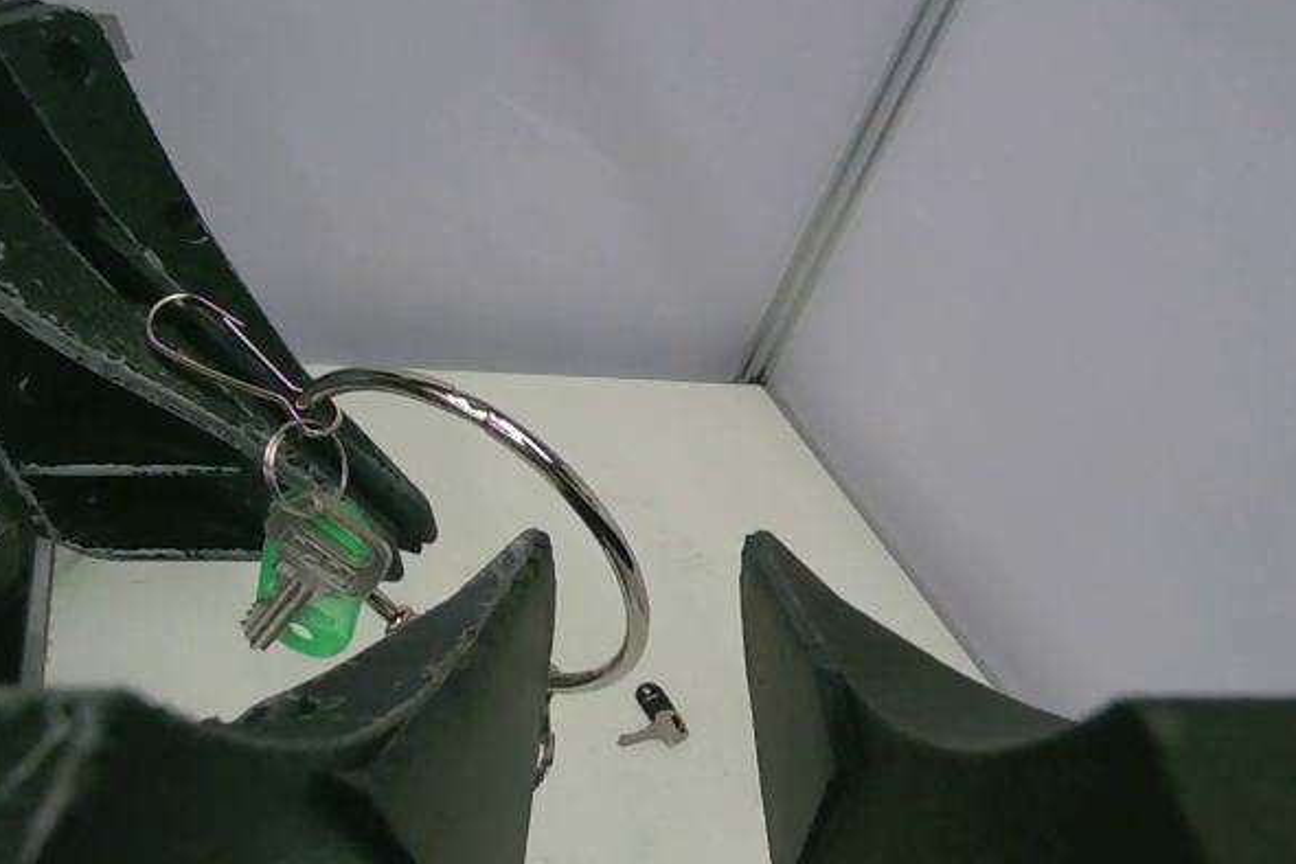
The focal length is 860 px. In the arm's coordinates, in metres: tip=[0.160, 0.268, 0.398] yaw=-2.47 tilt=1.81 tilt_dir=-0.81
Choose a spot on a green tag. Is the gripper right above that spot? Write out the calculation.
Green tag: pixel (319, 630)
Spot straight below the gripper: (643, 560)
Error right in the image ≈ -0.054 m
Error up in the image ≈ 0.010 m (as if seen from straight overhead; perspective puts the point's pixel below the landing spot)
Image right, in the arm's axes = (cos(yaw), sin(yaw)) = (cos(-2.47), sin(-2.47)) = (-0.783, -0.622)
Image up, in the arm's axes = (-sin(yaw), cos(yaw)) = (0.622, -0.783)
Move = error right · image right + error up · image up = -0.054 · (-0.783, -0.622) + 0.010 · (0.622, -0.783) = (0.049, 0.026) m
Target = tip + move = (0.160, 0.268) + (0.049, 0.026) = (0.209, 0.294) m
Distance to move = √(0.049² + 0.026²) = 0.055 m
Lined up (within 0.02 m)? 0.055 ≥ 0.02, so no
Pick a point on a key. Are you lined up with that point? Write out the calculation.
Key: pixel (334, 553)
Spot straight below the gripper: (643, 560)
Error right in the image ≈ -0.053 m
Error up in the image ≈ 0.012 m
Image right, in the arm's axes = (cos(yaw), sin(yaw)) = (cos(-2.47), sin(-2.47)) = (-0.783, -0.622)
Image up, in the arm's axes = (-sin(yaw), cos(yaw)) = (0.622, -0.783)
Move = error right · image right + error up · image up = -0.053 · (-0.783, -0.622) + 0.012 · (0.622, -0.783) = (0.049, 0.024) m
Target = tip + move = (0.160, 0.268) + (0.049, 0.024) = (0.209, 0.292) m
Distance to move = √(0.049² + 0.024²) = 0.055 m
Lined up (within 0.02 m)? 0.055 ≥ 0.02, so no
